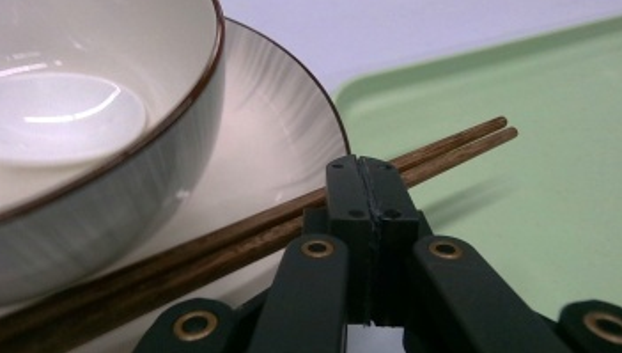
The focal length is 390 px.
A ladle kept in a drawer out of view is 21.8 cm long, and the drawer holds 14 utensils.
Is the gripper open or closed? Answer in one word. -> Closed
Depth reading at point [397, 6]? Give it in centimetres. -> 25.0 cm.
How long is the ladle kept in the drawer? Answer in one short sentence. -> The ladle is 21.8 cm long.
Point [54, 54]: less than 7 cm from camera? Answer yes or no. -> No.
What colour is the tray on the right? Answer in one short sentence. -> The tray is light green.
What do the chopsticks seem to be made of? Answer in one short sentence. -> The chopsticks seem to be made of wood.
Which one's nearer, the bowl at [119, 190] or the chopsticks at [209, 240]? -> The bowl.
